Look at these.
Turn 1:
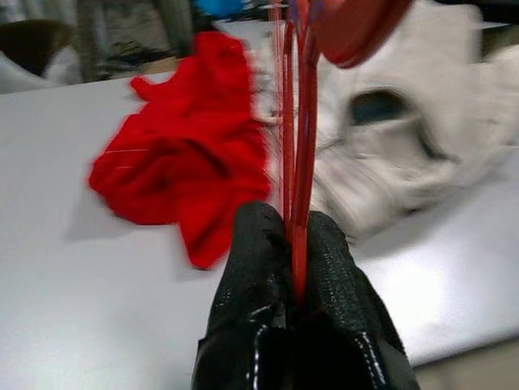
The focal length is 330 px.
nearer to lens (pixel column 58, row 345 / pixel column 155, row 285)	pixel column 58, row 345
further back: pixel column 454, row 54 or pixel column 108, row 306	pixel column 454, row 54
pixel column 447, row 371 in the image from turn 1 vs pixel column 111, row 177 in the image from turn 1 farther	pixel column 111, row 177 in the image from turn 1
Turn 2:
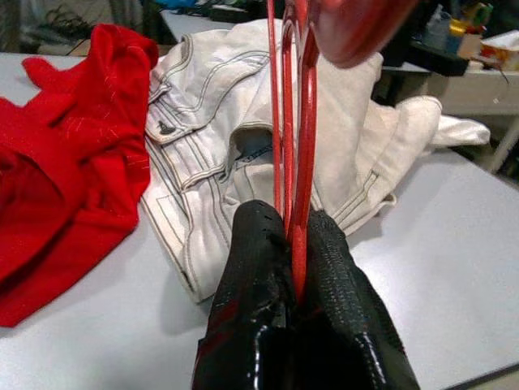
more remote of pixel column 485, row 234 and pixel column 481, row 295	pixel column 485, row 234
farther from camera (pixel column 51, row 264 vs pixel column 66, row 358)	pixel column 51, row 264
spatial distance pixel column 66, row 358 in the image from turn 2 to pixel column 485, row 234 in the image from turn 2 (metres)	0.357
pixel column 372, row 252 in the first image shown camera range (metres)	0.237
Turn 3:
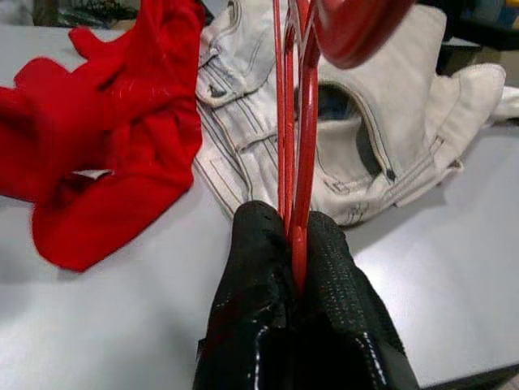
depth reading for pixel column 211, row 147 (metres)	0.311
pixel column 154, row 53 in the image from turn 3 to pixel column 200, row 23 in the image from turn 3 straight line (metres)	0.062
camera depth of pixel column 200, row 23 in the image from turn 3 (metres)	0.360
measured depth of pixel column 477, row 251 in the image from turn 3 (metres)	0.236
